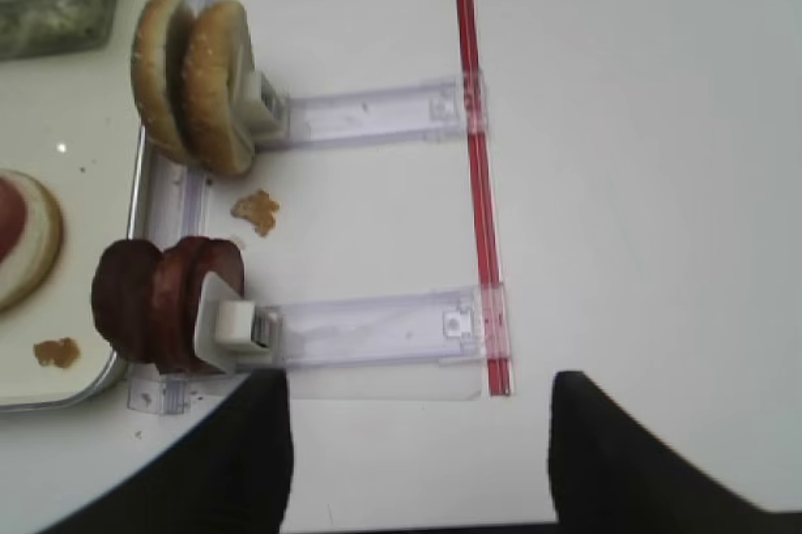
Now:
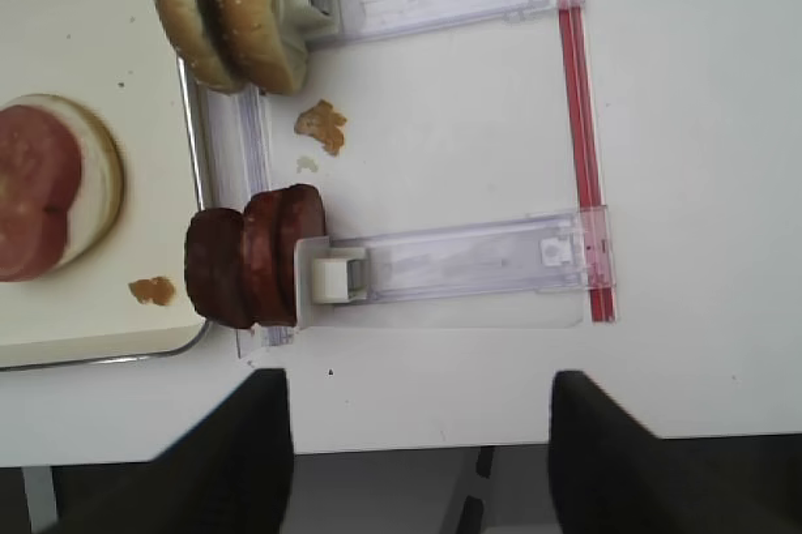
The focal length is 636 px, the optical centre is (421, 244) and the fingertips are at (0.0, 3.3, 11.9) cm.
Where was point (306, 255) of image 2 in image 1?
[215, 292]
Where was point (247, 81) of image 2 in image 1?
[196, 163]
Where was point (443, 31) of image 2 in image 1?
[373, 146]
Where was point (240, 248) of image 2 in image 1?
[154, 276]
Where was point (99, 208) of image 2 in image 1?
[28, 265]
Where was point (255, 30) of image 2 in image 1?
[209, 97]
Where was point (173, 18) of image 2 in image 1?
[142, 76]
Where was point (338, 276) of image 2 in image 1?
[244, 315]
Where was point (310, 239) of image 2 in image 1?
[222, 280]
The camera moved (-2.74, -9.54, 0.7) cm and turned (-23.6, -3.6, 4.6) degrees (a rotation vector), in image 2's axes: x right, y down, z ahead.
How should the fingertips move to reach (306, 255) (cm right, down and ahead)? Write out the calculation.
In image 1: (215, 292)
Lens distortion: small
Without the rotation = (215, 292) rotated by (23.6, 3.6, -4.6) degrees = (243, 39)
Disparity in y = 39 - 255 = -216 px
Pixels from centre = 39 - 244 = -205 px
Depth = (focal length * move down - pixels from centre * move ahead) / disparity = (636 * (-9.54) - (-205) * 0.7) / (-216) = (-6067.44 - (-143.5)) / (-216) = -5923.94 / (-216) = 27.4 cm
Right of the camera = (x - centre x) * depth / focal length = (306 - 421) * 27.4 / 636 = -5.0 cm
Down from the camera = (y - centre y) * depth / focal length = (255 - 244) * 27.4 / 636 = 0.5 cm
Offset = (right, down, depth) - fingertips = (-5.0, 0.5, 27.4) - (0.0, 3.3, 11.9) = (-5.0, -2.8, 15.5) cm
Would closing now pinch that exact spot? no
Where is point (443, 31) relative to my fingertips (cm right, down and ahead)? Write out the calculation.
In image 1: (373, 146)
Lens distortion: small
Without the rotation = (373, 146) rotated by (23.6, 3.6, -4.6) degrees = (388, -154)
Disparity in y = -154 - 31 = -185 px
Pixels from centre = -154 - 244 = -398 px
Depth = (focal length * move down - pixels from centre * move ahead) / disparity = (636 * (-9.54) - (-398) * 0.7) / (-185) = (-6067.44 - (-278.6)) / (-185) = -5788.84 / (-185) = 31.3 cm
Right of the camera = (x - centre x) * depth / focal length = (443 - 421) * 31.3 / 636 = 1.1 cm
Down from the camera = (y - centre y) * depth / focal length = (31 - 244) * 31.3 / 636 = -10.5 cm
Offset = (right, down, depth) - fingertips = (1.1, -10.5, 31.3) - (0.0, 3.3, 11.9) = (1.1, -13.8, 19.4) cm
Would closing now pinch that exact spot? no
